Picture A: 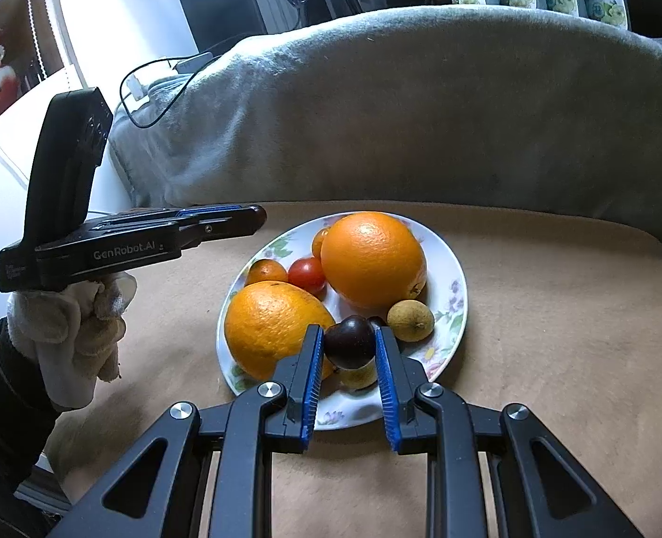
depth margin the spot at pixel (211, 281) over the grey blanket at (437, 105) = 11.2 centimeters
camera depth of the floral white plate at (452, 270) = 18.0 centimeters
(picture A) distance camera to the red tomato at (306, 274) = 22.1 centimeters
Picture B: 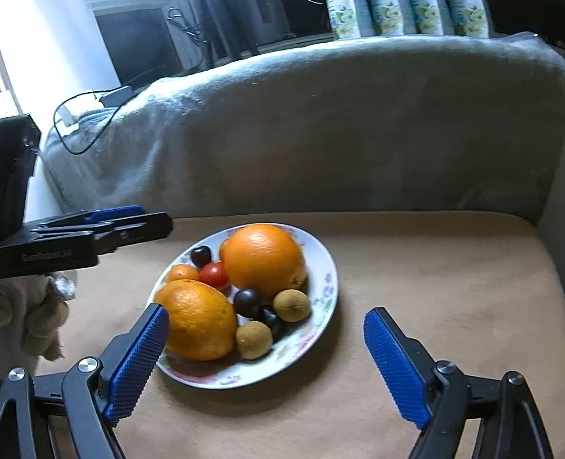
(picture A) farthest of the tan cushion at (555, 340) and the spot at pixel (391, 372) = The tan cushion at (555, 340)
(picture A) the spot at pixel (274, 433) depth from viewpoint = 6.4 centimeters
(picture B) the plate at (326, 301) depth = 20.4 centimeters
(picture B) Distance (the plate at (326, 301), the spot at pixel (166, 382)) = 15.5 centimeters
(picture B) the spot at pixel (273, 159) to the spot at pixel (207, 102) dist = 9.0 centimeters
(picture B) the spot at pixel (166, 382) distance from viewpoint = 20.0 centimeters
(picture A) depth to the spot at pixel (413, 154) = 22.1 centimeters
